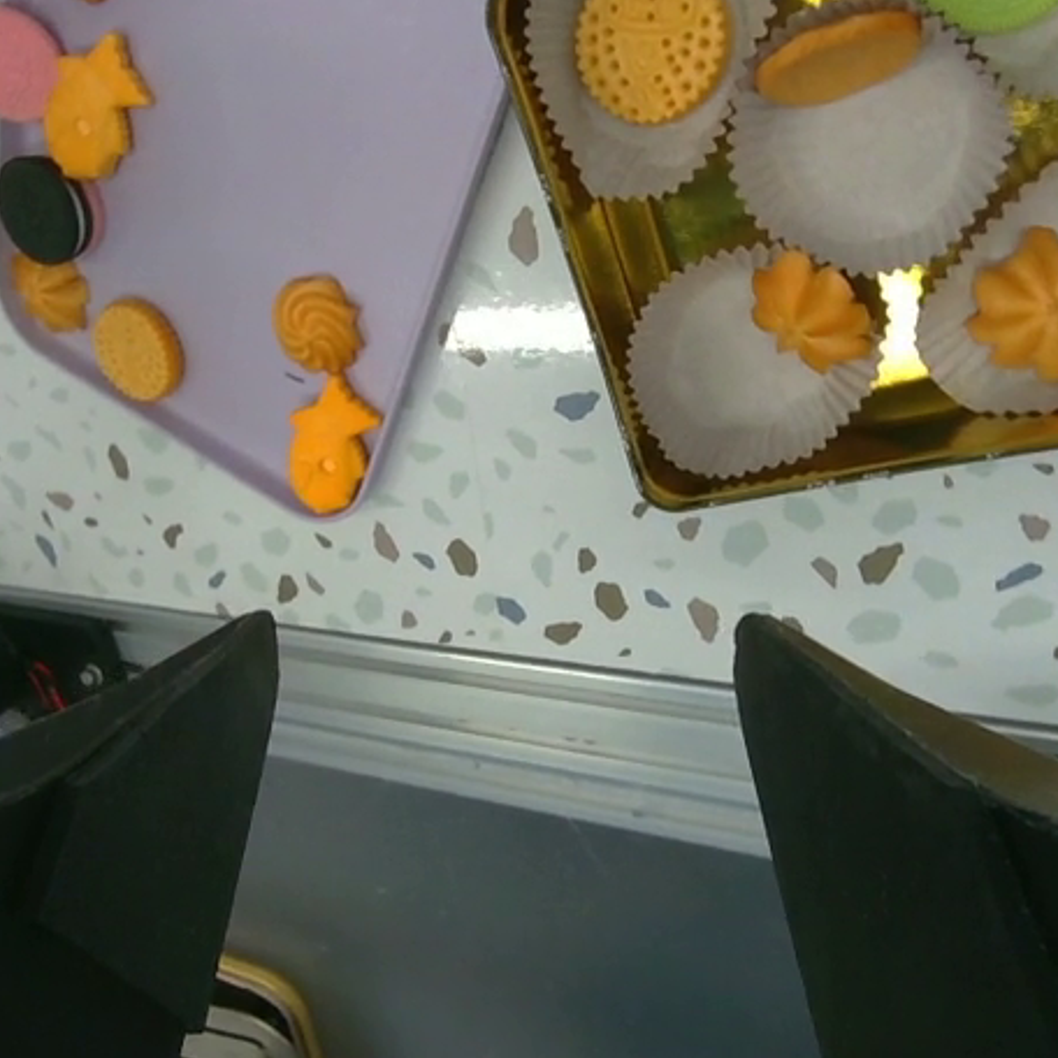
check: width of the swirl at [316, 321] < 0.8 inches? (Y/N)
N

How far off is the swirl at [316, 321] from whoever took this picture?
about 14.6 inches

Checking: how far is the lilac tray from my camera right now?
about 13.3 inches

